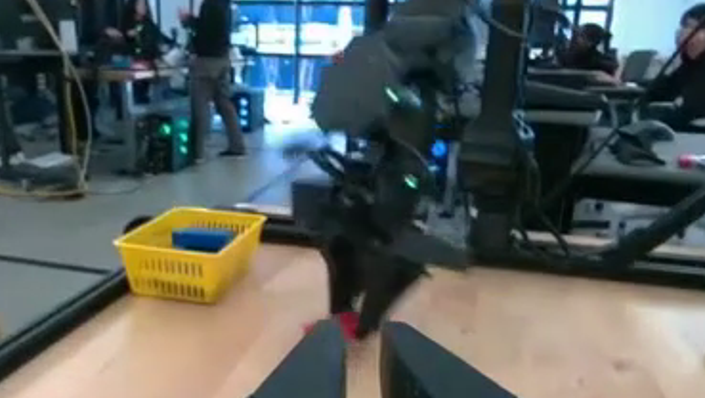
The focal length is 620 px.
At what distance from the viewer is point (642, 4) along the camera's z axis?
4.131 m

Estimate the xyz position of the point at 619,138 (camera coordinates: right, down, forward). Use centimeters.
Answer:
(50.0, -11.2, 121.5)

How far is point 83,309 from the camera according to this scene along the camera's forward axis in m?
0.546

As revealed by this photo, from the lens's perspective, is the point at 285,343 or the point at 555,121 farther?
the point at 555,121

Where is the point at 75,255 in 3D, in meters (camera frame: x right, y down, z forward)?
(-1.336, 0.270, 2.872)

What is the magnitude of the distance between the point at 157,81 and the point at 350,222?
4135 millimetres

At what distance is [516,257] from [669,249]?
7.52 inches

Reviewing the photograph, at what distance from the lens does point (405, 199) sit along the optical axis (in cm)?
48.2

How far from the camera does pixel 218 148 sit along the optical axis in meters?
4.960

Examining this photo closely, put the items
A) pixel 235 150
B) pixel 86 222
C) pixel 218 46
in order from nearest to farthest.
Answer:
pixel 86 222, pixel 218 46, pixel 235 150

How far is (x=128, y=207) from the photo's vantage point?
12.228 ft

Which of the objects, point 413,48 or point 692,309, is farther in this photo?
point 692,309

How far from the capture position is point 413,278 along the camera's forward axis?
50.1cm

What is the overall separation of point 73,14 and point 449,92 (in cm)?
397.0

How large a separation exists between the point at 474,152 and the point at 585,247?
0.182m

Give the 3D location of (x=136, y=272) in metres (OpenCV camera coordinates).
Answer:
(-0.213, 0.072, 0.593)

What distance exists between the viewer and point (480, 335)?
1.858ft

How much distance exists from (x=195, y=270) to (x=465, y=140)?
0.344 metres

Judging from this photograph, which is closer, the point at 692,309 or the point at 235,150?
the point at 692,309

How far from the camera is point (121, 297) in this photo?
59.7 cm

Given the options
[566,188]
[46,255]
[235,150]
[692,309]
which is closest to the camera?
[692,309]

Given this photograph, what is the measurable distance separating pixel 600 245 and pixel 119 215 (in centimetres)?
324.0

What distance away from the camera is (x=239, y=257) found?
64.1 cm
